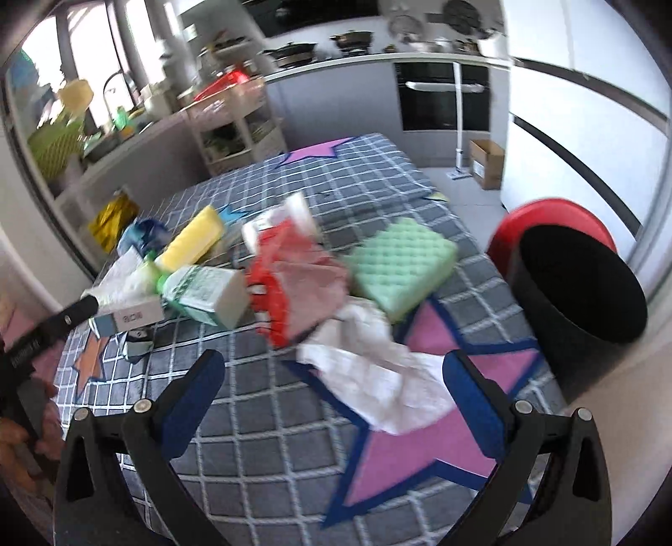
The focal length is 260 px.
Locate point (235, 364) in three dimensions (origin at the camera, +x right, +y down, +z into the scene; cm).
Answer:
(-9.6, 8.7, 23.4)

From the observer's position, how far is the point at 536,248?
0.28m

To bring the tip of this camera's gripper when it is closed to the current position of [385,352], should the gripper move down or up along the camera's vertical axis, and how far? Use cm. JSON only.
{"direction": "down", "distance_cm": 2.2}

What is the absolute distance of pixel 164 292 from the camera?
0.28 m

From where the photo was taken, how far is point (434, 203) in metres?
0.35

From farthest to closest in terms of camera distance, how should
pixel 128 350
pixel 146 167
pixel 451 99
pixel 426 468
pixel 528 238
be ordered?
pixel 451 99
pixel 146 167
pixel 528 238
pixel 128 350
pixel 426 468

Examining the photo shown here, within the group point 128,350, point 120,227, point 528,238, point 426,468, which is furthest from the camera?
point 120,227

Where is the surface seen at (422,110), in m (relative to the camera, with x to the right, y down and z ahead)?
(0.535, -0.990, 1.237)

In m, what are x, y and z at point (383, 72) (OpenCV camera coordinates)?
(0.286, -1.151, 1.095)

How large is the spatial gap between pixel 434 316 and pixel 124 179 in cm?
102.9

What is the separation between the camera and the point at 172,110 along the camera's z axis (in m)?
1.29

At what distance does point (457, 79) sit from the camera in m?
0.97

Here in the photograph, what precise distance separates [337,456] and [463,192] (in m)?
1.49

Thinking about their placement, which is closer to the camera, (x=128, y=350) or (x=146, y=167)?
(x=128, y=350)

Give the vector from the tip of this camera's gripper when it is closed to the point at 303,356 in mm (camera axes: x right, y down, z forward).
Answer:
(-22, 21, 52)

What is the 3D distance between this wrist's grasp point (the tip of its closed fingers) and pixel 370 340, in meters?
0.07

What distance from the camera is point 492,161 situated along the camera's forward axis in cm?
112.2

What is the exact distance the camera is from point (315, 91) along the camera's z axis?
4.016 ft

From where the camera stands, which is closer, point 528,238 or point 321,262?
point 321,262

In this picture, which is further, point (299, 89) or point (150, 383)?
point (299, 89)

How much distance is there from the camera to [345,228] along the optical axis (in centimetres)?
34.3

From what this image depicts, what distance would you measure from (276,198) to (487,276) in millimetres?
364

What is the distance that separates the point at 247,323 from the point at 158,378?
133mm

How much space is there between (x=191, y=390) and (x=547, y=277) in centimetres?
44.3

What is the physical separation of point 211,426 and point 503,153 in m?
1.65

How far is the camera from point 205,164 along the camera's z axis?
3.527 ft

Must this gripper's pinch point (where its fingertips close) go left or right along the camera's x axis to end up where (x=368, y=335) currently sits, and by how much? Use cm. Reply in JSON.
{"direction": "right", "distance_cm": 2.6}
